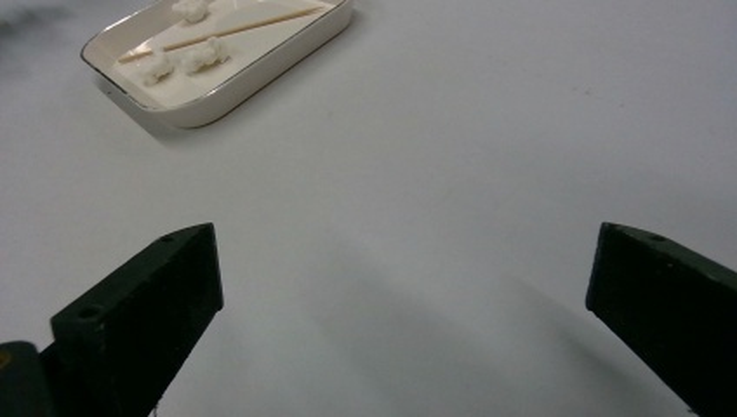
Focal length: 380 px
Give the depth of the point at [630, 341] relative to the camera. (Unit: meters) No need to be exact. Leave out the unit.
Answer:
0.08
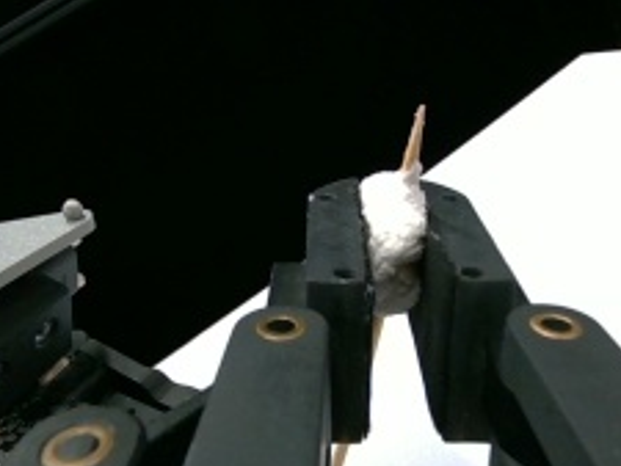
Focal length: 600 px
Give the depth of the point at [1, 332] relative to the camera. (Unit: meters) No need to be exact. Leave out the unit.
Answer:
0.16
